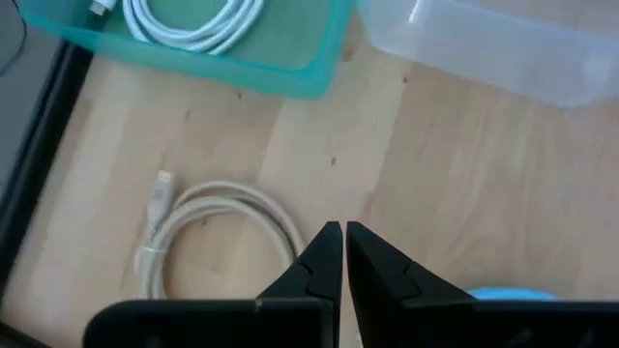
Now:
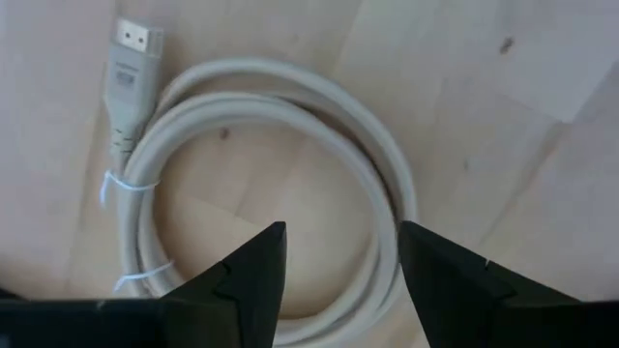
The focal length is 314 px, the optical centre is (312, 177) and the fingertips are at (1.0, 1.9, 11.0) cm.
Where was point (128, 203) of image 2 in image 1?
[150, 260]
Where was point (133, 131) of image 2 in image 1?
[159, 222]
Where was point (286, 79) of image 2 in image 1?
[236, 189]
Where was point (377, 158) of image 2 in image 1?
[283, 228]
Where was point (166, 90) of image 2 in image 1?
[177, 200]
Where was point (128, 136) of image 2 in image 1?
[155, 225]
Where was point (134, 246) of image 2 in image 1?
[149, 288]
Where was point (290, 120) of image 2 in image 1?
[240, 208]
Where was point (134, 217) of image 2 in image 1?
[152, 269]
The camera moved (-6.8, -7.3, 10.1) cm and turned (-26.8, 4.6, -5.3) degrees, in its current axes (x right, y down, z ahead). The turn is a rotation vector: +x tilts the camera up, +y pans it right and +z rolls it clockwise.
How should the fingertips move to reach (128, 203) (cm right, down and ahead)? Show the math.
In image 1: (150, 260)
Lens distortion: small
Corrected for the turn = (150, 260) rotated by (26.8, -4.6, 5.3) degrees = (116, 93)
Shift in y = 93 - 203 = -110 px
Pixels from centre = 93 - 177 = -84 px
Depth = (focal length × move down - pixels from centre × move ahead) / shift = (314 × (-7.3) - (-84) × 10.1) / (-110) = (-2292.2 - (-848.4)) / (-110) = -1443.8 / (-110) = 13.1 cm
Right of the camera = (x - centre x) × depth / focal length = (128 - 312) × 13.1 / 314 = -7.7 cm
Down from the camera = (y - centre y) × depth / focal length = (203 - 177) × 13.1 / 314 = 1.1 cm
From the fingertips = (right, down, depth) - fingertips = (-7.7, 1.1, 13.1) - (1.0, 1.9, 11.0) = (-8.7, -0.8, 2.1) cm
Between the fingers? no
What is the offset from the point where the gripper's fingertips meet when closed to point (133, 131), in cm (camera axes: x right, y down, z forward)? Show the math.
In image 1: (159, 222)
Lens distortion: small
Corrected for the turn = (159, 222) rotated by (26.8, -4.6, 5.3) degrees = (120, 52)
Shift in y = 52 - 131 = -79 px
Pixels from centre = 52 - 177 = -125 px
Depth = (focal length × move down - pixels from centre × move ahead) / shift = (314 × (-7.3) - (-125) × 10.1) / (-79) = (-2292.2 - (-1262.5)) / (-79) = -1029.7 / (-79) = 13.0 cm
Right of the camera = (x - centre x) × depth / focal length = (133 - 312) × 13.0 / 314 = -7.4 cm
Down from the camera = (y - centre y) × depth / focal length = (131 - 177) × 13.0 / 314 = -1.9 cm
From the fingertips = (right, down, depth) - fingertips = (-7.4, -1.9, 13.0) - (1.0, 1.9, 11.0) = (-8.4, -3.8, 2.0) cm
Between the fingers? no
